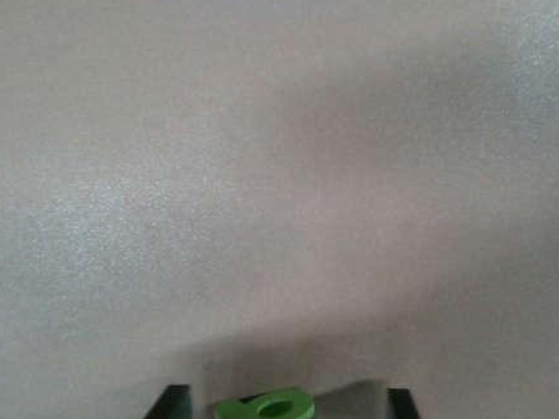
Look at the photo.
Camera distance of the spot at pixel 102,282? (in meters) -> Around 0.165 meters.
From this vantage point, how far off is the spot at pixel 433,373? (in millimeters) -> Maybe 156 millimeters.
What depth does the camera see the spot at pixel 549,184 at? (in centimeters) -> 14.7 centimeters.
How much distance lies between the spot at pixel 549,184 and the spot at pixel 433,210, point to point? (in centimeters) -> It's about 3.6 centimeters.
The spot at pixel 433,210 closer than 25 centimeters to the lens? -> yes
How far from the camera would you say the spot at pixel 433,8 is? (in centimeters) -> It's 14.6 centimeters away.
